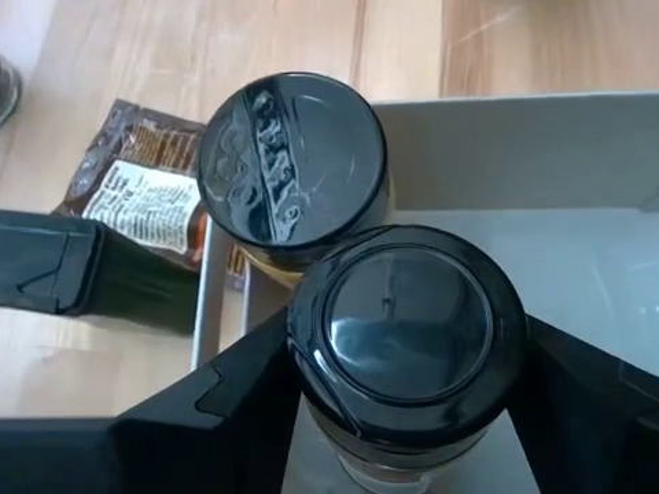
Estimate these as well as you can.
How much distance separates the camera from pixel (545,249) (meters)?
0.195 meters.
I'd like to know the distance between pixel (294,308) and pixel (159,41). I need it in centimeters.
23.7 centimeters.
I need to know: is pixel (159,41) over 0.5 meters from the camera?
No.
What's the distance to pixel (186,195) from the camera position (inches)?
8.7 inches.
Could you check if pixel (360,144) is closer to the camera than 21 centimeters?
Yes.
